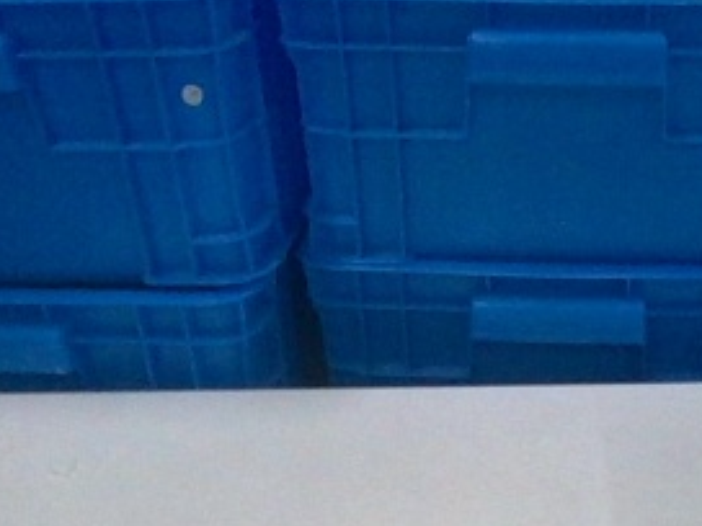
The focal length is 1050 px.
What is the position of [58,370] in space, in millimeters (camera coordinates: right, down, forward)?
(-163, 63, 634)

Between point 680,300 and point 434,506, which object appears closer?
point 434,506

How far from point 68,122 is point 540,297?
10.63 inches

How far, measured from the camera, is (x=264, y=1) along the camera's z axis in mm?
583

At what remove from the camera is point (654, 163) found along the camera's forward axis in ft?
1.87

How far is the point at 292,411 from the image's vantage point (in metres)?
0.59

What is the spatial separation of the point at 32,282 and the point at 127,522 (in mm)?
170

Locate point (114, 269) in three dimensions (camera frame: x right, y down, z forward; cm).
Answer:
(-12.6, 0.5, 61.2)

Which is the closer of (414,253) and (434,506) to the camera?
(434,506)

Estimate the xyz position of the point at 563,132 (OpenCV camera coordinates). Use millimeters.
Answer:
(117, -72, 572)

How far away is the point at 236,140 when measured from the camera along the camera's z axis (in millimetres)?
577

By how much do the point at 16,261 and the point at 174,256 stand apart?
8.9 centimetres

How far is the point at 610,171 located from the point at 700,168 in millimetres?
51

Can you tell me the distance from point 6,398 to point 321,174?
0.22m

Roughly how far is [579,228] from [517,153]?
5.8cm

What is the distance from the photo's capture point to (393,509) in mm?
505

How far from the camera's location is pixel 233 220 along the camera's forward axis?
0.59m

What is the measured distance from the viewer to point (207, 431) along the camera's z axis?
0.58 meters

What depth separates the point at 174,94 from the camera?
560 mm

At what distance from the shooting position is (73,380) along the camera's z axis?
0.64 metres
